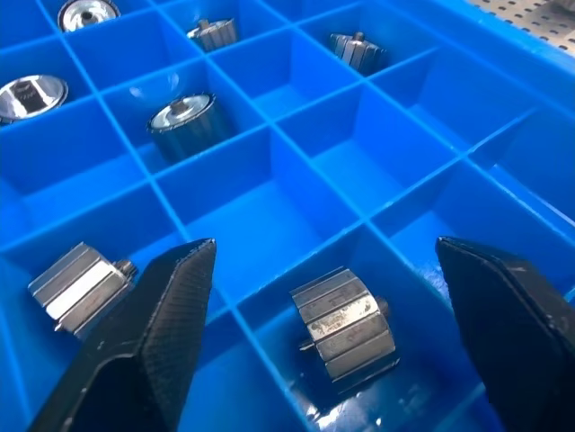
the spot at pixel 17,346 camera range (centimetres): 9
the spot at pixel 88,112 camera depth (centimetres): 15
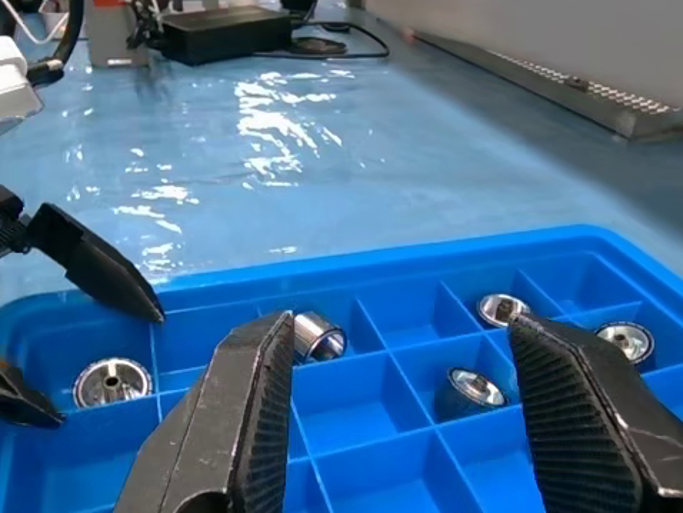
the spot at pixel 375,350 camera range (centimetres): 27
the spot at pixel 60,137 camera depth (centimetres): 55
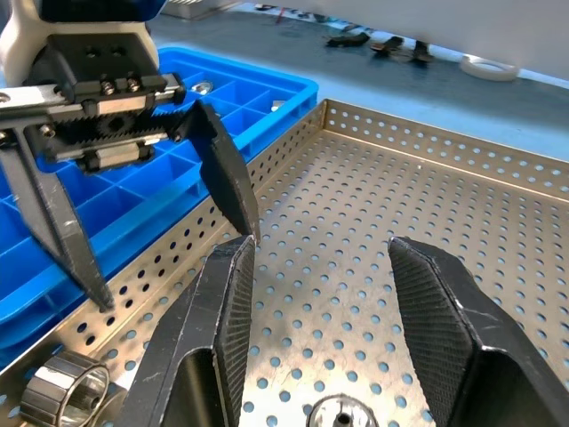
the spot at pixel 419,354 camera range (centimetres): 8
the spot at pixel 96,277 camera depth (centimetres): 15
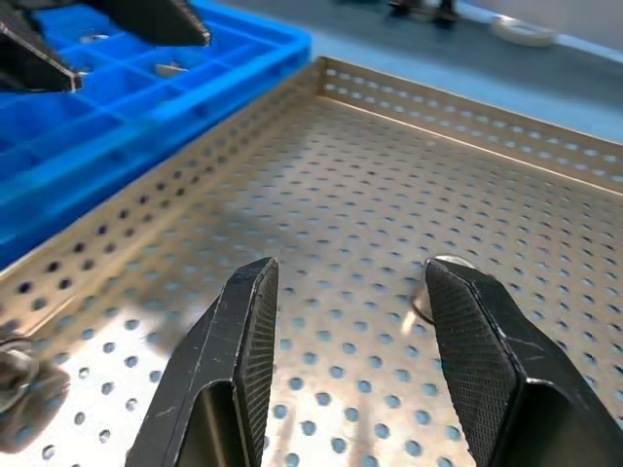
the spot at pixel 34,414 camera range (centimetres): 17
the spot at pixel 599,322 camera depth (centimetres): 23
